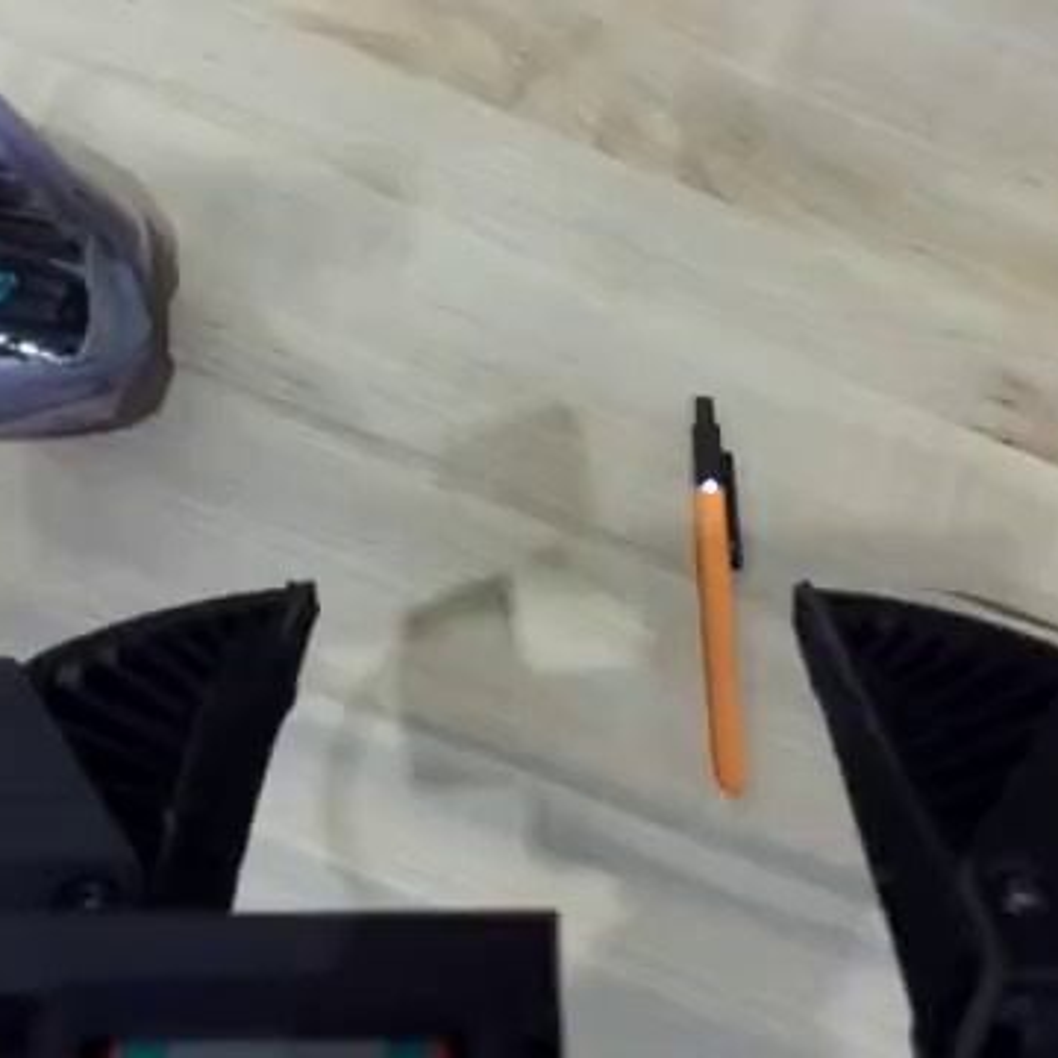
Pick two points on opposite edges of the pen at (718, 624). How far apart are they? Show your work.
Physical size ≈ 14.4 cm
Edges: (712, 400), (724, 791)
Apparent size = √((724 - 712)² + (791 - 400)²) = 391 px
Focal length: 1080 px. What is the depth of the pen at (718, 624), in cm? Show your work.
Depth = focal length · physical size / apparent size = 1080 · 14.4 / 391 = 39.8 cm
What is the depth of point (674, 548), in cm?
40.0
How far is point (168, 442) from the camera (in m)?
0.40
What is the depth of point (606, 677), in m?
0.40
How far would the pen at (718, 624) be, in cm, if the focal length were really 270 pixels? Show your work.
Depth = focal length · physical size / apparent size = 270 · 14.4 / 391 = 9.9 cm
